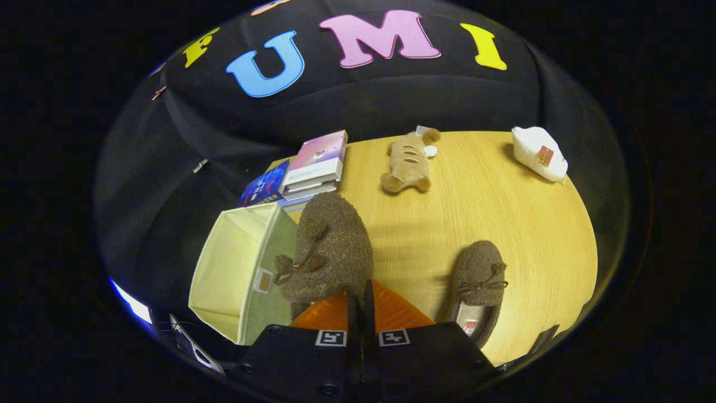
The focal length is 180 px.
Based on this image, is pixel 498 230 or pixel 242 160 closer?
pixel 498 230

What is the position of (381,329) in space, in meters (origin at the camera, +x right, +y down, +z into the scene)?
(0.009, 0.069, 0.072)

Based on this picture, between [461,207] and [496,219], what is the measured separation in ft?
0.270

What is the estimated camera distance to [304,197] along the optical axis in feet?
1.568

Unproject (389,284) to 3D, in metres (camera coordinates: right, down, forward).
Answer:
(0.047, 0.155, 0.300)

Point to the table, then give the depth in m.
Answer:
(503,224), 0.285 m

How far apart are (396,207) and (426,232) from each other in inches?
3.87

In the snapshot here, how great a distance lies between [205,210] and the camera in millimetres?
719

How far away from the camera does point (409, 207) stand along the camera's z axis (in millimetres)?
397

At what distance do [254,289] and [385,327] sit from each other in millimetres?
205

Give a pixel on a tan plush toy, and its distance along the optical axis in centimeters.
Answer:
[409,162], 40.4 centimeters

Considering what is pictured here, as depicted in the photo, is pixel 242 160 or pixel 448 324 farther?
pixel 242 160

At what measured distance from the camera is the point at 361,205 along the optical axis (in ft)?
1.483

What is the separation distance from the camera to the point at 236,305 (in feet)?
1.004

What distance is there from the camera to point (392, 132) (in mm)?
650

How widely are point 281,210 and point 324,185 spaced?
0.627ft

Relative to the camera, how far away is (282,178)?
20.42 inches

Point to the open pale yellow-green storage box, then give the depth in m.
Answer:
[224,274], 0.305 m

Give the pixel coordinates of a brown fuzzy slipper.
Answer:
(330, 249)

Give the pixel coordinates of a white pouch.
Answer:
(540, 152)

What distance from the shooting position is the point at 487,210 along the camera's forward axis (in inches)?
12.54
